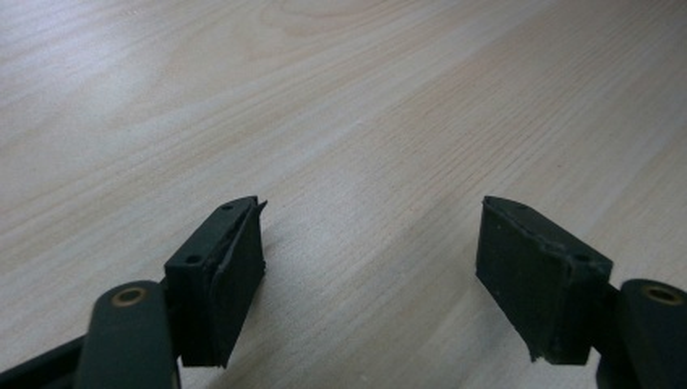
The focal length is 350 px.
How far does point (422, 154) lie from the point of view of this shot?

130 mm

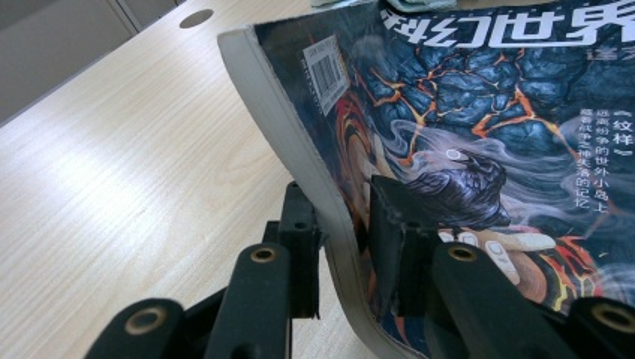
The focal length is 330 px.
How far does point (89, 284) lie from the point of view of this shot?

189 mm

